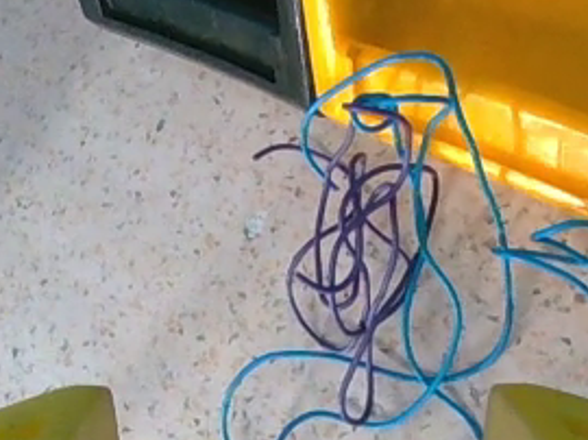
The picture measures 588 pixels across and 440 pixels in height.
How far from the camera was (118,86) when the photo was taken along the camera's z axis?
0.345 metres

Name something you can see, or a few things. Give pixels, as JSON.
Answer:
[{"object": "cables", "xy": [353, 236]}]

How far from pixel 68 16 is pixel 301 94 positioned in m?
0.169

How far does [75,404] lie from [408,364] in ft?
0.575

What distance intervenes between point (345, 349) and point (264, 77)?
0.283 ft

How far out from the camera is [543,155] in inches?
8.08

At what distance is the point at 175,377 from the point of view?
0.296m

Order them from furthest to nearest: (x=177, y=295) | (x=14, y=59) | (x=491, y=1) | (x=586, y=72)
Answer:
(x=14, y=59) → (x=177, y=295) → (x=491, y=1) → (x=586, y=72)

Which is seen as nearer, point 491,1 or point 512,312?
point 512,312

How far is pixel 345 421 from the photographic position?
259 millimetres

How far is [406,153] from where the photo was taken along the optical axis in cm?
23.2

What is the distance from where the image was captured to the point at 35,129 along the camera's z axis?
366 mm

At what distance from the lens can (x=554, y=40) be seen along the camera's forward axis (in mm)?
245

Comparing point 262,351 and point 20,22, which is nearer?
point 262,351

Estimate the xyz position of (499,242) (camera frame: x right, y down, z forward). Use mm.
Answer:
(58, 6, 242)

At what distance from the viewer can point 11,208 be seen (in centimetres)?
36.1

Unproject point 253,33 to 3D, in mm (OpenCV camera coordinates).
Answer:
(-12, -57, 256)

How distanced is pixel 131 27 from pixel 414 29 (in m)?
0.108
